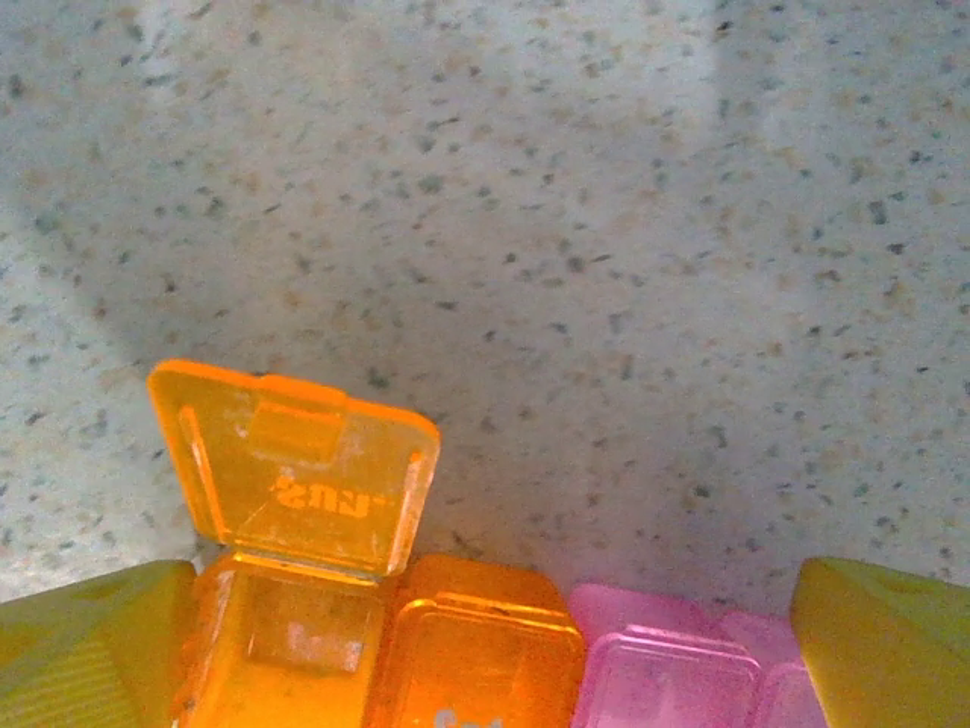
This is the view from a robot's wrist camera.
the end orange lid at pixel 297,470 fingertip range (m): 0.036
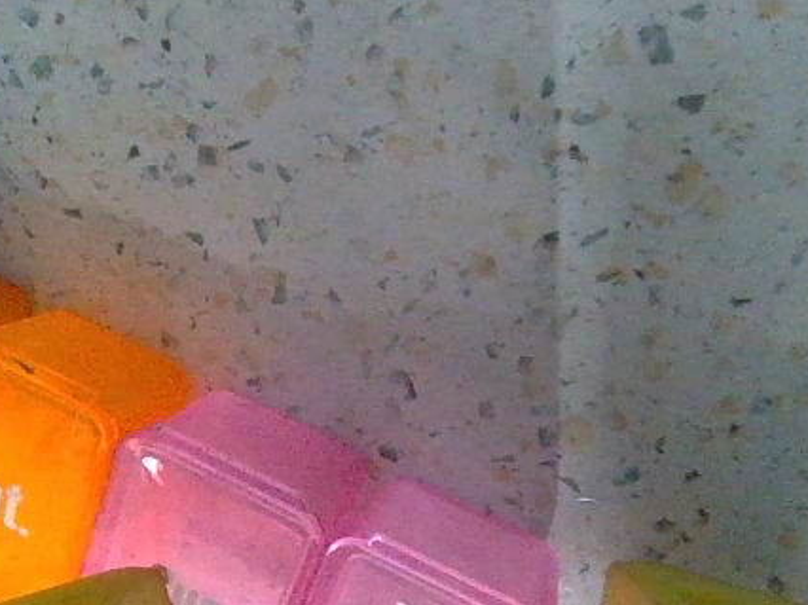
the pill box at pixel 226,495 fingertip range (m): 0.024
